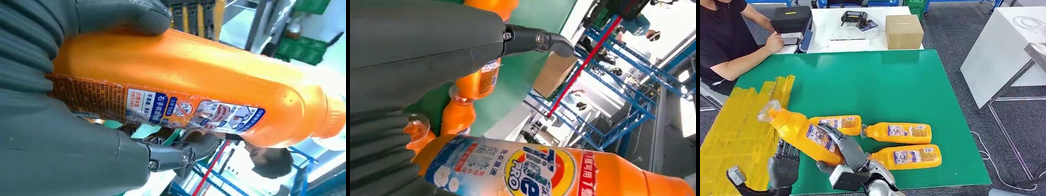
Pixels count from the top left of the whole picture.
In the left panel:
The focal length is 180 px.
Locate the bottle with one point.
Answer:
(195, 77)

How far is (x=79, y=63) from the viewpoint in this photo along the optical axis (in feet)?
0.31
